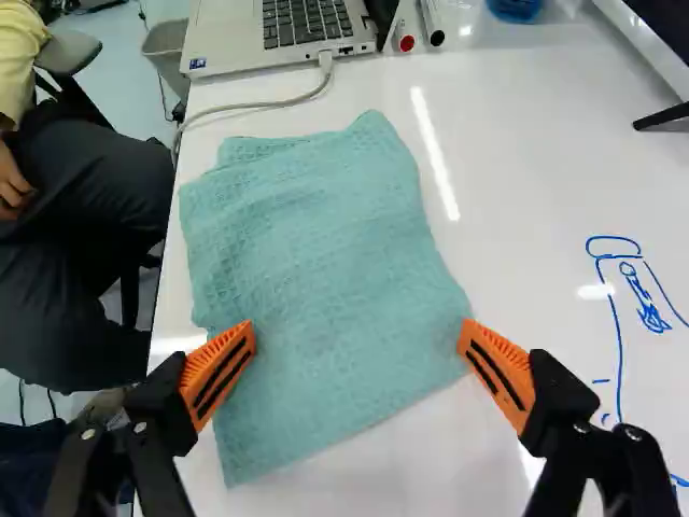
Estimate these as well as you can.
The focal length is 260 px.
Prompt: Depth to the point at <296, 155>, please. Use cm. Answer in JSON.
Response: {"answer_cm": 22.1}

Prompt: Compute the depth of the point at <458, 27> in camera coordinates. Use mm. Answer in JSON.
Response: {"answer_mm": 312}

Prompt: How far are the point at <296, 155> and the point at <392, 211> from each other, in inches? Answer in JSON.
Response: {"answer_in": 3.9}

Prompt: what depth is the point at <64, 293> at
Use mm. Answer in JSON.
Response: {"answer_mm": 436}

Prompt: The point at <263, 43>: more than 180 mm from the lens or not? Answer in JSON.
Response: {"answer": true}

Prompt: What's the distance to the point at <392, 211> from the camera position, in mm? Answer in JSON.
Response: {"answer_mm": 196}

